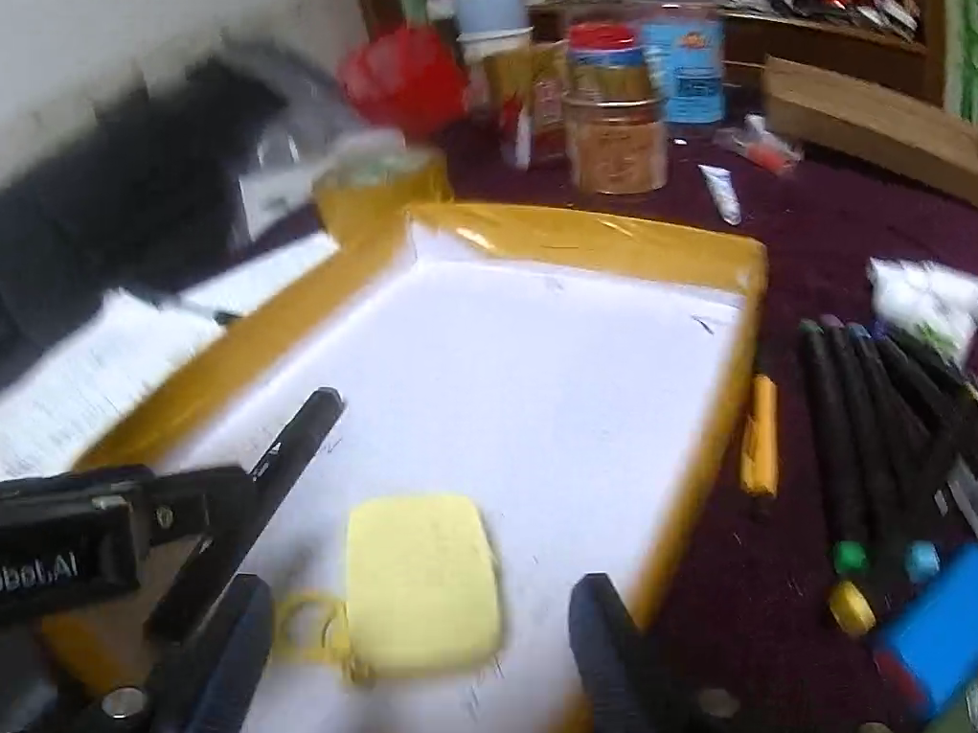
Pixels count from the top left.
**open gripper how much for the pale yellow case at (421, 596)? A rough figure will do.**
5 cm.

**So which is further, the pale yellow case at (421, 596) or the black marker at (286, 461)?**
The black marker.

